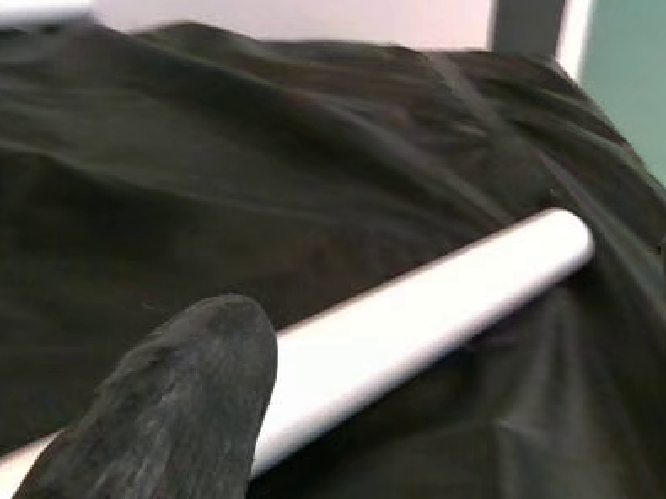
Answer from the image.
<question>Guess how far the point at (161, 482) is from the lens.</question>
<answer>2.7 inches</answer>
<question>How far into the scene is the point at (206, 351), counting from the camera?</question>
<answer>3.2 inches</answer>
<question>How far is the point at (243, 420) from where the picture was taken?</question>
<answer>3.6 inches</answer>
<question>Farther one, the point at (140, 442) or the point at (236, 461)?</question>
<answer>the point at (236, 461)</answer>
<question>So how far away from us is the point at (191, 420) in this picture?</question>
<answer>2.9 inches</answer>
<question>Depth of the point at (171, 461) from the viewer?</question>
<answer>2.7 inches</answer>
